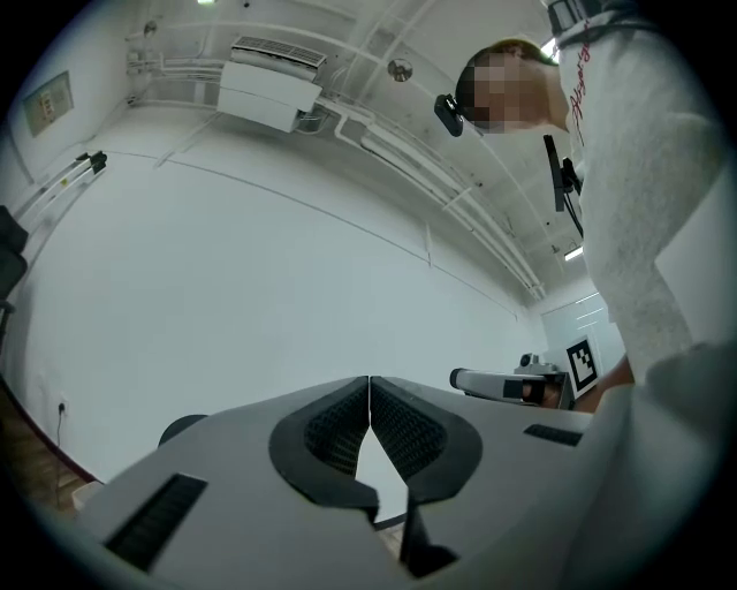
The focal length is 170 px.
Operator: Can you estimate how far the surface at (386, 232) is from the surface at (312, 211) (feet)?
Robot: 2.3 feet.
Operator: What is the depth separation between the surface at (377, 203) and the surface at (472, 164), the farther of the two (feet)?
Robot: 1.4 feet.
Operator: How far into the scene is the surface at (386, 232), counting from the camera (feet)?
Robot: 5.2 feet.
